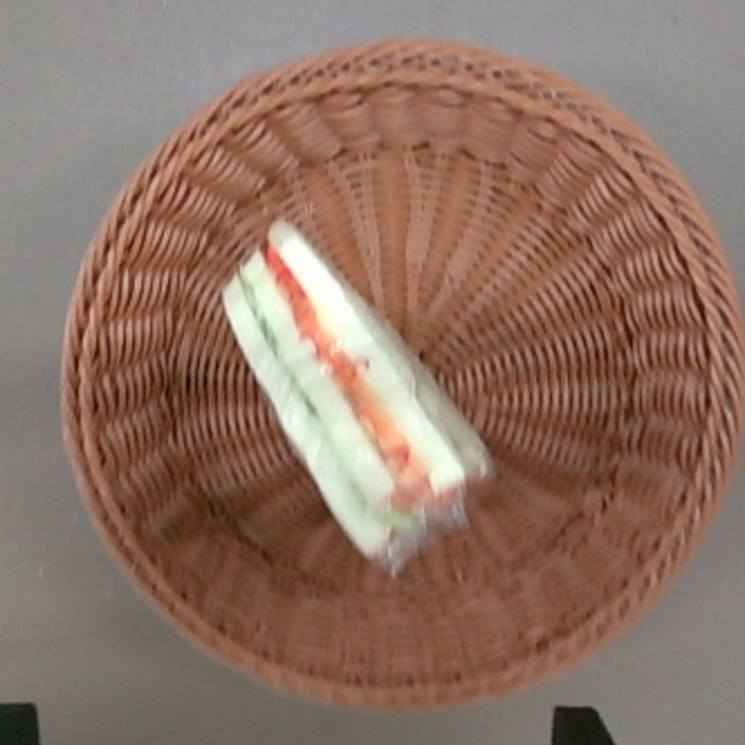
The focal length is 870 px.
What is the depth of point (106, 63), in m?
0.387
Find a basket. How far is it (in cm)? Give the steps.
Position in the image: (503, 214)
Endpoints: (63, 374), (743, 374)
Apparent size = 743 - 63 = 680 px
Actual size: about 28.7 cm
Depth = focal length * actual size / apparent size = 870 * 28.7 / 680 = 36.7 cm
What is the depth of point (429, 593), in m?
0.440
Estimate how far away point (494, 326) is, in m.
0.400
